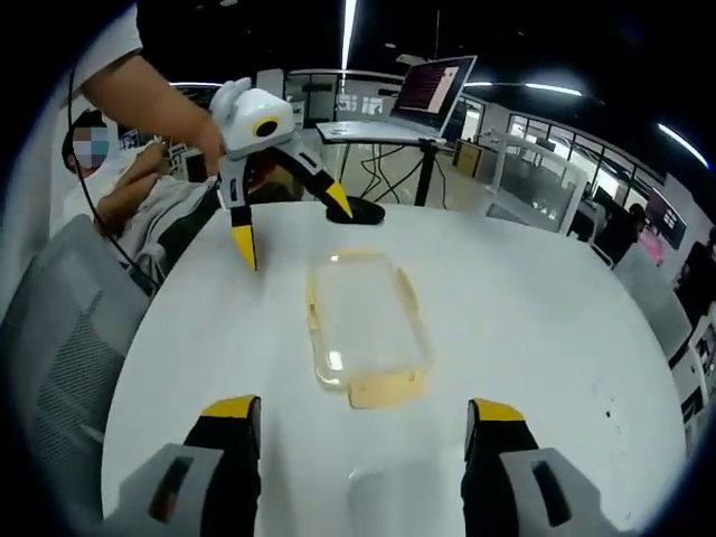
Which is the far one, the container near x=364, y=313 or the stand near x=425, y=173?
the stand

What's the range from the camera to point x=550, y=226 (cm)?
77 cm

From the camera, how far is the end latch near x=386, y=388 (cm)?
18 cm

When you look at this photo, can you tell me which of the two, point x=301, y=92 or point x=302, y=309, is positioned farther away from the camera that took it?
point x=301, y=92

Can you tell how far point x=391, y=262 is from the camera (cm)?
32 cm

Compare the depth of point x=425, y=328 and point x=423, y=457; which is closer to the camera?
point x=423, y=457

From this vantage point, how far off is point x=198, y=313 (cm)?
22 cm

